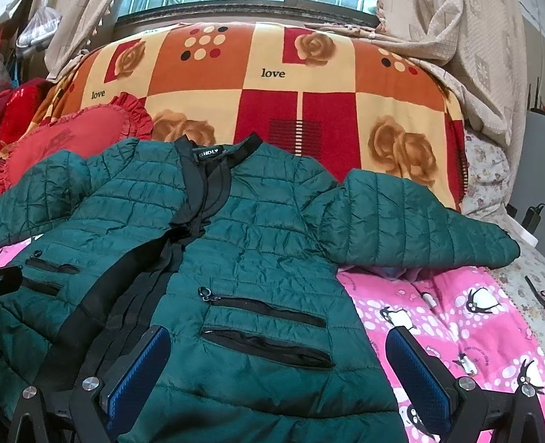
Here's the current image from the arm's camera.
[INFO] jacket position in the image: [255, 243]
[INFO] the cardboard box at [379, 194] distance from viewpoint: Not visible.
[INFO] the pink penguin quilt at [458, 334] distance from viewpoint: 0.26m.
